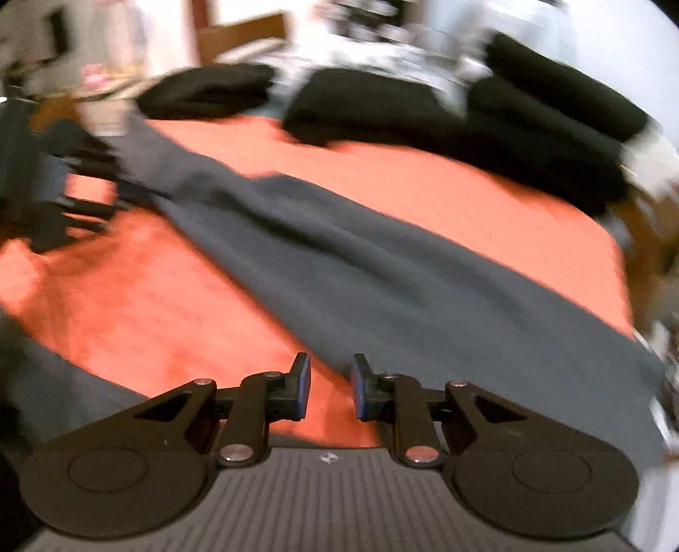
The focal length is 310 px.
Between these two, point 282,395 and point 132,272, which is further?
point 132,272

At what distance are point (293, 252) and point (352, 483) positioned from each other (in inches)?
8.76

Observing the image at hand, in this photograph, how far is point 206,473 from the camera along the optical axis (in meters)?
0.049

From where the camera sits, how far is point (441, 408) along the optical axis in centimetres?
8.4

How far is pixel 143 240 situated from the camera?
286 millimetres

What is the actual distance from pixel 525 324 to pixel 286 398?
0.219 metres

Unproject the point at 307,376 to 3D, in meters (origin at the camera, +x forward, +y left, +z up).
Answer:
(0.112, 0.008, -0.033)

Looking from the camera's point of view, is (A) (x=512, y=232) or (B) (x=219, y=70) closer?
(A) (x=512, y=232)

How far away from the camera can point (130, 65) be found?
2011 millimetres

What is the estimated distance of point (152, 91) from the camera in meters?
0.456

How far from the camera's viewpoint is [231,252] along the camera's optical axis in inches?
10.15

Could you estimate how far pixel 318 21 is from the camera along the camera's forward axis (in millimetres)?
731

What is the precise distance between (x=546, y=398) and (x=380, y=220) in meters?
0.207

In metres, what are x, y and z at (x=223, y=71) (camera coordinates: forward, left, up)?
(0.456, 0.191, 0.387)

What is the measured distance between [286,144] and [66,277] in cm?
31.4

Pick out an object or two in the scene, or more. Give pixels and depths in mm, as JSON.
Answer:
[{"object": "orange cover", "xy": [445, 190], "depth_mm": 335}]

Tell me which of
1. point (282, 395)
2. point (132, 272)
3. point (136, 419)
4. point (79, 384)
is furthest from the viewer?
point (132, 272)

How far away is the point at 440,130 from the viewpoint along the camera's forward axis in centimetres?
34.6
